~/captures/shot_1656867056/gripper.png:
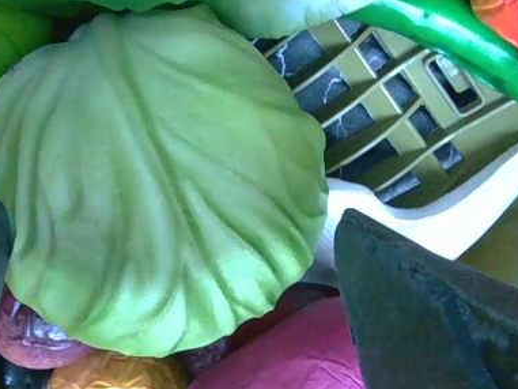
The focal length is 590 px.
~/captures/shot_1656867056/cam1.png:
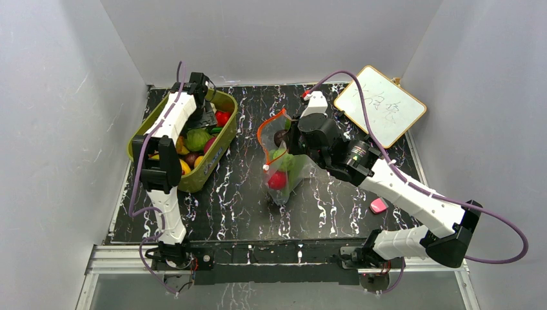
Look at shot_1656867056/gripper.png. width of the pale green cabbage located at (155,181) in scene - 7.9 centimeters
